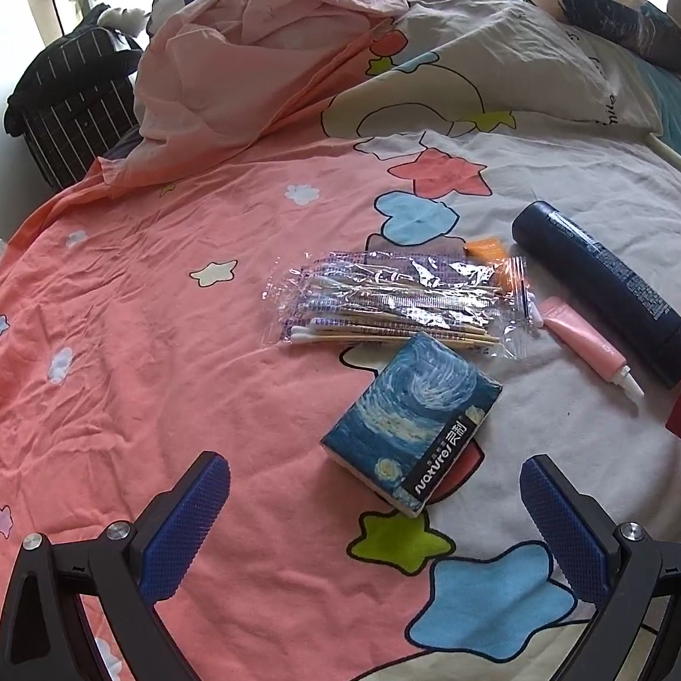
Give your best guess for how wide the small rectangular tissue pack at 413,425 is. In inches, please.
roughly 1.7 inches
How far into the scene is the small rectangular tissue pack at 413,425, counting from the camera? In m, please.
roughly 0.129 meters
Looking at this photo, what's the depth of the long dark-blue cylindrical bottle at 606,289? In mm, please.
roughly 157 millimeters
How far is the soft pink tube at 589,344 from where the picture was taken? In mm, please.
roughly 156 millimeters
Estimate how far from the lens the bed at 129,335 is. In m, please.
roughly 0.195 meters
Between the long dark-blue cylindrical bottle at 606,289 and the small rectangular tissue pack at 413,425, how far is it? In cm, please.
roughly 12.7 centimeters
